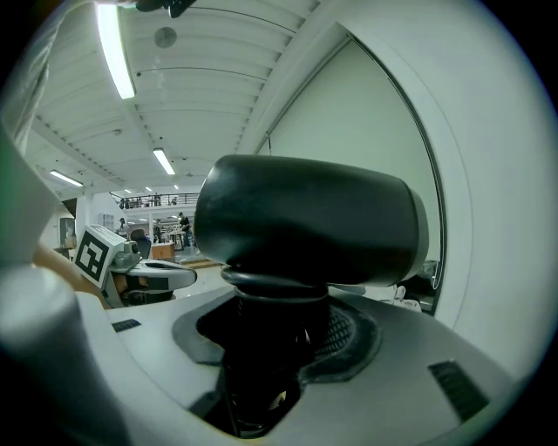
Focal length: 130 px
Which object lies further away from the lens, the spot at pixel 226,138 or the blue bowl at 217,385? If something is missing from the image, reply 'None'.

None

Any idea how far the black hair dryer at 305,231 is from the spot at pixel 234,131, in centimetres? A rough figure will do. If something is missing from the image, reply 'None'.

289

